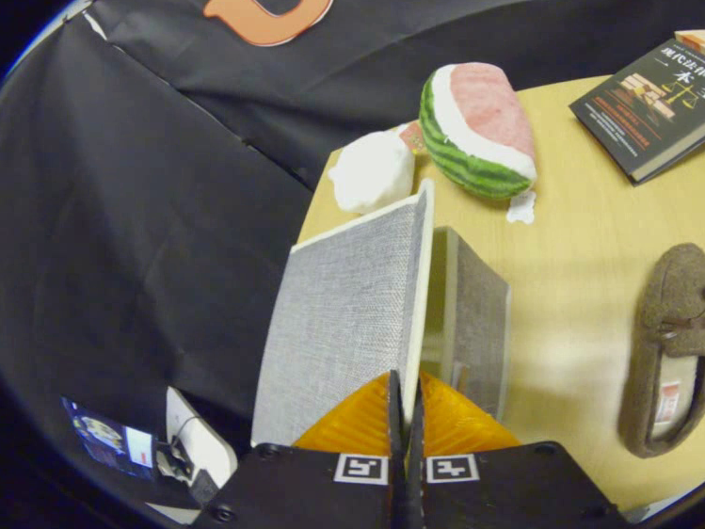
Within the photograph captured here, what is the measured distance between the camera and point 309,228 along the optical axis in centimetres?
66.7

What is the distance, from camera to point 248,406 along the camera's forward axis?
1039 mm

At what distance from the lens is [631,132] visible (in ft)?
0.703

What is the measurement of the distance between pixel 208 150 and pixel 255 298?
0.579 meters

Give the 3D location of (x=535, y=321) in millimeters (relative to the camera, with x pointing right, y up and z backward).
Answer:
(195, -77, -284)

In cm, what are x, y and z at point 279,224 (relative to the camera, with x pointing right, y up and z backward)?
(-25.7, 15.2, -101.9)

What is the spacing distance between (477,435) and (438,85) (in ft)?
1.519

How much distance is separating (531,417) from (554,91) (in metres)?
0.598

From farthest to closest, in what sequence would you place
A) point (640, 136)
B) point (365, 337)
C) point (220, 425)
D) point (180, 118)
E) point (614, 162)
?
point (220, 425), point (180, 118), point (614, 162), point (640, 136), point (365, 337)

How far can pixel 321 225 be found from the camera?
641mm

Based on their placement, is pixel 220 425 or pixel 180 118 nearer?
pixel 180 118

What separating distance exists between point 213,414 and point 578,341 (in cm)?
118.4

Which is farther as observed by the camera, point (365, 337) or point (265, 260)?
point (265, 260)

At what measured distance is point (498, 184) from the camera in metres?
0.310

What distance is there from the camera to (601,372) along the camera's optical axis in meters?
0.207

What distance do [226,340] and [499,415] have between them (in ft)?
3.068

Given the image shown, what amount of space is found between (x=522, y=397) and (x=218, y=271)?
0.913 m

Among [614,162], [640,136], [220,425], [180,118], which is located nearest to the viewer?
[640,136]

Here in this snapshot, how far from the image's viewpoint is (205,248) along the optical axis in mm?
878

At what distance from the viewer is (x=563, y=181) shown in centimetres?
32.0

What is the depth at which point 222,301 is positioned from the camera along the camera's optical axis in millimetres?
945

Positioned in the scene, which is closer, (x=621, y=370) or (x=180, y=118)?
(x=621, y=370)

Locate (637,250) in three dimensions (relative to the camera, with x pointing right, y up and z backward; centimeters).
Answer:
(30.8, 0.9, -22.2)
